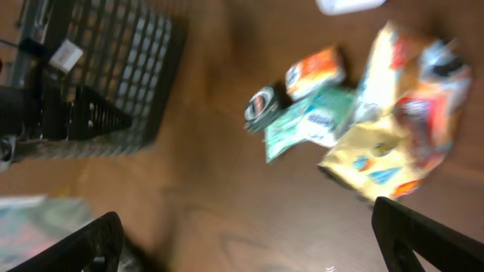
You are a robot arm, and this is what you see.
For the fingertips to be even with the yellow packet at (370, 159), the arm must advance 130mm.
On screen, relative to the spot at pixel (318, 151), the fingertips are lower.
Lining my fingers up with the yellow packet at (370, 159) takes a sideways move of 123mm to the right.
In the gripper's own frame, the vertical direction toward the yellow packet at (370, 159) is down.
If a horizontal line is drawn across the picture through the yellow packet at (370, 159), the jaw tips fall below it.
